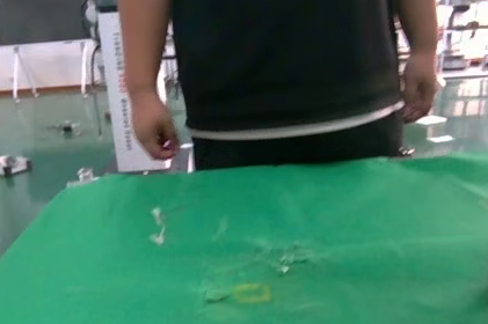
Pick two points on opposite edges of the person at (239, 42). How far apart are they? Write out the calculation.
Physical size: about 58.3 cm
Edges: (123, 42), (436, 42)
Size in the image = 436 - 123 = 313 px
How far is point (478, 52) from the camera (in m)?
5.083
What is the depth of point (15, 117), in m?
5.531
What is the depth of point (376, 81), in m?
0.809
